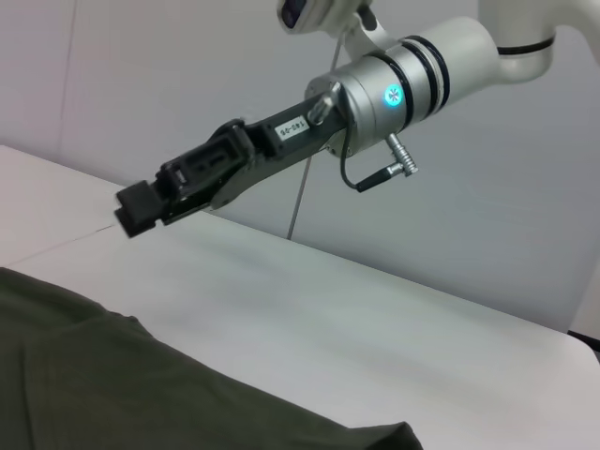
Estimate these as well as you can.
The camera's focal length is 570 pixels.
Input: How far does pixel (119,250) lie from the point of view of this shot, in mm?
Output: Approximately 633 millimetres.
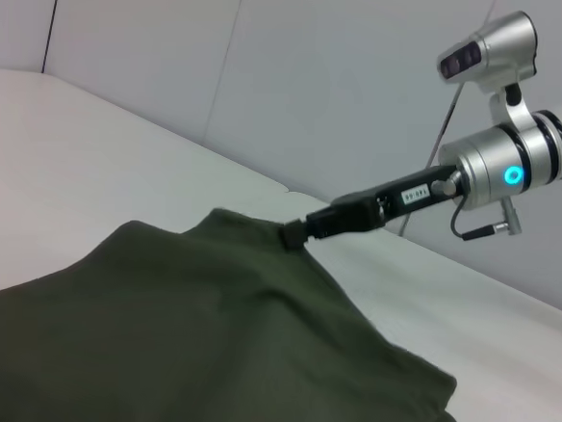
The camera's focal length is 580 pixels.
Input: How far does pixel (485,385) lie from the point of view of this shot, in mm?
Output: Approximately 510 millimetres.
